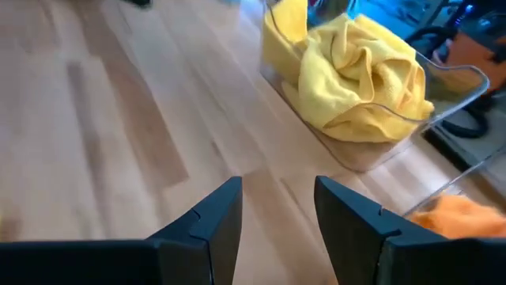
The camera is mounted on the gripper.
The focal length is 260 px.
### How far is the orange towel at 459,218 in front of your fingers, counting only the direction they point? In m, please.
~0.073 metres

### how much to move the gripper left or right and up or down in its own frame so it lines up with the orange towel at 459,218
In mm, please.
149 millimetres to the right and 71 millimetres down

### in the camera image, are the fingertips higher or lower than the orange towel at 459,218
higher

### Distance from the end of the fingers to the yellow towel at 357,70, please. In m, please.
~0.227 metres

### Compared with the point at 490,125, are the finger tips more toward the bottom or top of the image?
bottom

